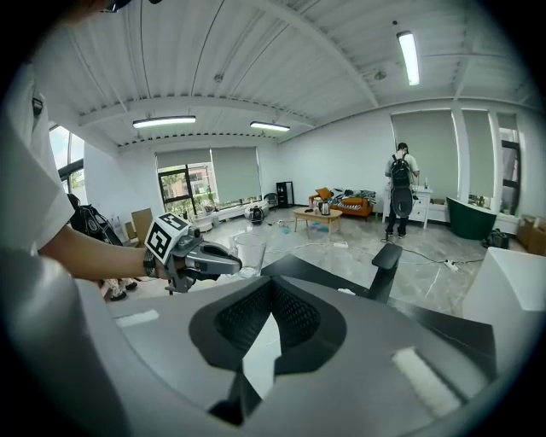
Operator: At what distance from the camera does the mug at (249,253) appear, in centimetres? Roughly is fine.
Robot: Estimated at 27cm.
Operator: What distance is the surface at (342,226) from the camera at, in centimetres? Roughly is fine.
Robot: I'd estimate 264cm.
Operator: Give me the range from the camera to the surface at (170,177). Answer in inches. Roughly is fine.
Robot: Approximately 132in.
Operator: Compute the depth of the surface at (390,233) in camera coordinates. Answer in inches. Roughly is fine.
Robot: Roughly 71in from the viewpoint.
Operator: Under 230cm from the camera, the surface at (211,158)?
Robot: No.
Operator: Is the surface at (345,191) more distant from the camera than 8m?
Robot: No.
